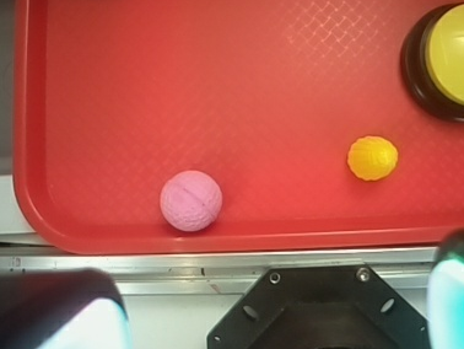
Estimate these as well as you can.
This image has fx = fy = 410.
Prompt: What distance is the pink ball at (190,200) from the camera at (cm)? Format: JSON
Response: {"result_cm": 26.3}

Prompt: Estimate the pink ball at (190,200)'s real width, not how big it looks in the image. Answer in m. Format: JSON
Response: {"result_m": 0.040}

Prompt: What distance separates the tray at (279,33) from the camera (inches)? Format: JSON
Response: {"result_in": 11.8}

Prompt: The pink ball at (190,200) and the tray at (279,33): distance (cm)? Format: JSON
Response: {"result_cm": 13.8}

